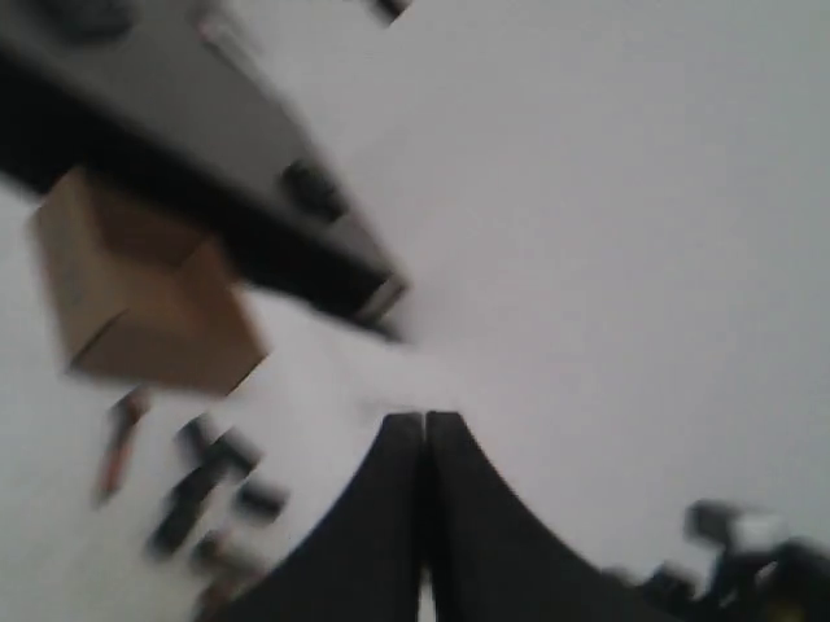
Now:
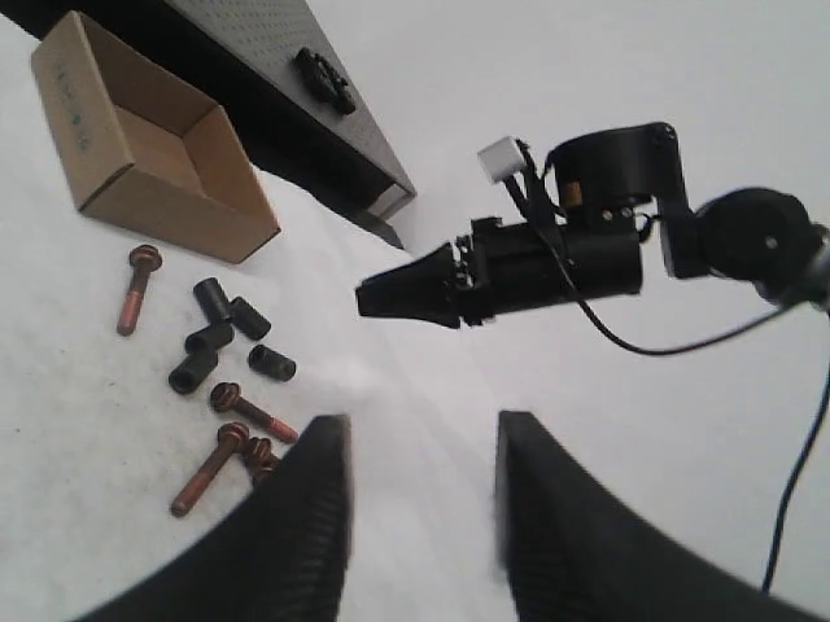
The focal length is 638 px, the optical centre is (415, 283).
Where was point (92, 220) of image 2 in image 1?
[79, 378]
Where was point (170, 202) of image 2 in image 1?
[157, 346]
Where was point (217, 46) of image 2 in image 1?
[203, 179]
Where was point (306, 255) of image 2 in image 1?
[300, 369]
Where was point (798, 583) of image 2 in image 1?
out of view
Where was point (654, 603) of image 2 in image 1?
on the gripper
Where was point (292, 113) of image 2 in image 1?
[280, 229]
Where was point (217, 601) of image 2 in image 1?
on the gripper
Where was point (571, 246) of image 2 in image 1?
moved
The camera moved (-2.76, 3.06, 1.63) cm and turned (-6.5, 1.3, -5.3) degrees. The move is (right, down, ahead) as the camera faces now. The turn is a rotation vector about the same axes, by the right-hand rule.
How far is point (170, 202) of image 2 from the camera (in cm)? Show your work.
Same point in image 1: (157, 346)
Lens distortion: small
Without the rotation = (157, 346) rotated by (6.5, -1.3, 5.3) degrees = (139, 249)
Shift in y = 249 - 202 = 47 px
Pixels from centre = 249 - 283 = -34 px
Depth = (focal length × move down - pixels from centre × move ahead) / shift = (638 × 3.06 - (-34) × 1.63) / 47 = (1952.28 - (-55.42)) / 47 = 2007.7 / 47 = 42.7 cm
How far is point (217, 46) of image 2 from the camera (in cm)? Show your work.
Same point in image 1: (203, 179)
Lens distortion: small
Without the rotation = (203, 179) rotated by (6.5, -1.3, 5.3) degrees = (195, 81)
Shift in y = 81 - 46 = 35 px
Pixels from centre = 81 - 283 = -202 px
Depth = (focal length × move down - pixels from centre × move ahead) / shift = (638 × 3.06 - (-202) × 1.63) / 35 = (1952.28 - (-329.26)) / 35 = 2281.54 / 35 = 65.2 cm
